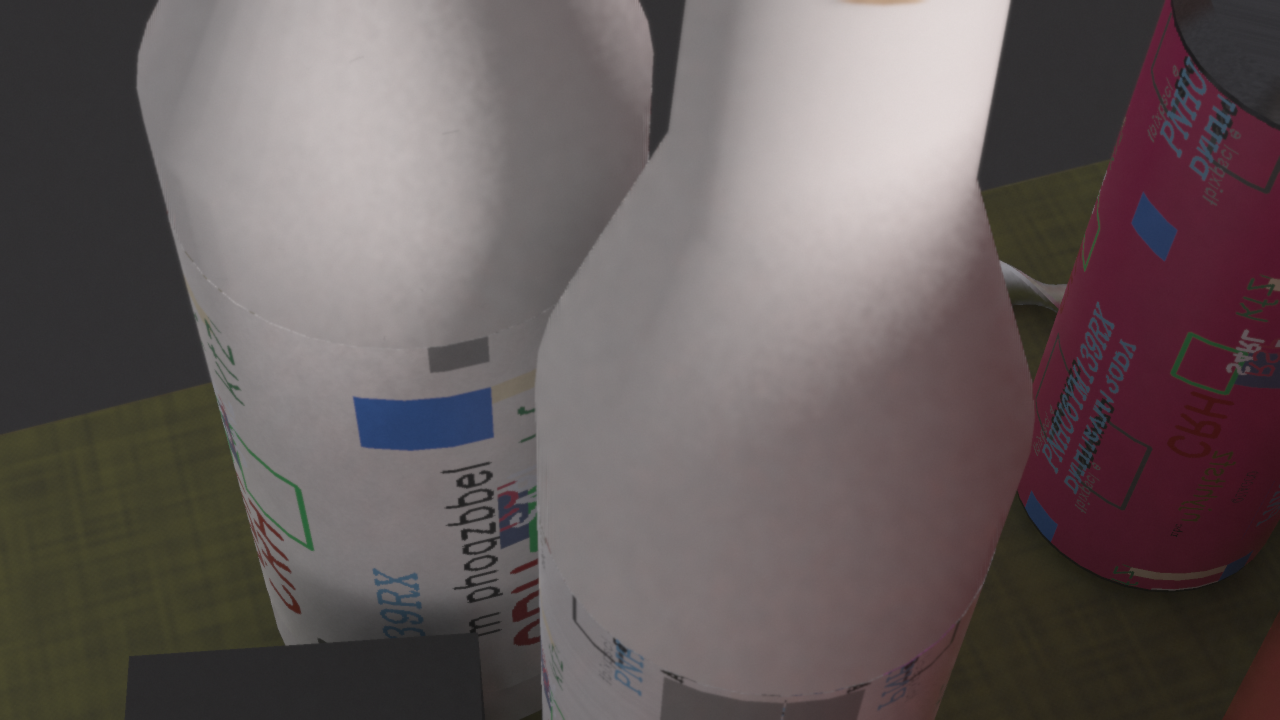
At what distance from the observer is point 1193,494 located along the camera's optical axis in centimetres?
33.7

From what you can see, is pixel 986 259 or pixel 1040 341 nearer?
pixel 986 259

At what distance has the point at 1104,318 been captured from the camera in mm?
322

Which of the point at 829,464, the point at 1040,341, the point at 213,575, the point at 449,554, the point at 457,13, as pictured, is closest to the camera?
the point at 829,464

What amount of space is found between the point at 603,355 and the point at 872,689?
58 mm

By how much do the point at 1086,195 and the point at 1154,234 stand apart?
0.439 ft

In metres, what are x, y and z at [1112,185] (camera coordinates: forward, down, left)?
(0.311, -0.029, -0.077)

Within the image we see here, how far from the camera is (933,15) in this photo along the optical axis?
161 mm

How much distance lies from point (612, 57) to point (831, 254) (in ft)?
0.232

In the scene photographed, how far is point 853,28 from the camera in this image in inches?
6.33

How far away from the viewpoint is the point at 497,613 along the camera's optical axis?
315mm

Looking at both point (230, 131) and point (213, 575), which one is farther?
point (213, 575)

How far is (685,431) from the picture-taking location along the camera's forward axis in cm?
20.2

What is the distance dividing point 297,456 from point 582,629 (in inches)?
2.42

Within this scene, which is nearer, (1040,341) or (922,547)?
(922,547)

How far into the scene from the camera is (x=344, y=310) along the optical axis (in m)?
0.245

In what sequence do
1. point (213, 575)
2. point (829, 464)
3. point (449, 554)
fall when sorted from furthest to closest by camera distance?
point (213, 575) → point (449, 554) → point (829, 464)

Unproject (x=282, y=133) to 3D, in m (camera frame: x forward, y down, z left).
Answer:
(0.230, -0.027, 0.043)

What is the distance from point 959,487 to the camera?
0.209m

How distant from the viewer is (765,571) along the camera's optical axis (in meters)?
0.208

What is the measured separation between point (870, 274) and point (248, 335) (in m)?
0.106

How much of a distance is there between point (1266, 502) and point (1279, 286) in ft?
0.223

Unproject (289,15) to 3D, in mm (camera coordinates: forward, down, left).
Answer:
(223, -41, 41)
